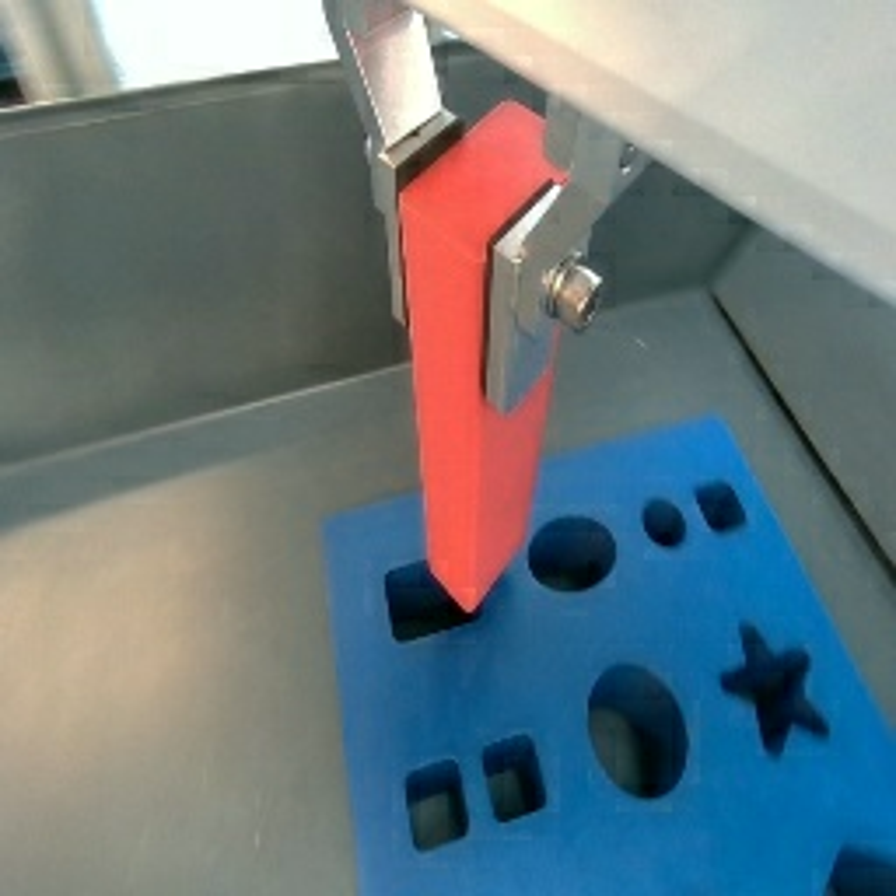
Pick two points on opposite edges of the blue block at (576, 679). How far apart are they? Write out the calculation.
Physical size ≈ 23.1 cm
Edges: (343, 703), (844, 652)
Size in the image = √((844 − 343)² + (703 − 652)²) = 504 px
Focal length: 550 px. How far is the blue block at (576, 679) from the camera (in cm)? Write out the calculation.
Distance from the camera = focal length × physical size ÷ size in the image = 550 × 23.1 ÷ 504 = 25.2 cm
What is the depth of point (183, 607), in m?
0.309
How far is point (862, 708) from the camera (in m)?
0.240
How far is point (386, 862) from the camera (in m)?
0.210
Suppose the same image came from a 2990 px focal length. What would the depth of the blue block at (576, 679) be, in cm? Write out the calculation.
Distance from the camera = focal length × physical size ÷ size in the image = 2990 × 23.1 ÷ 504 = 137.0 cm
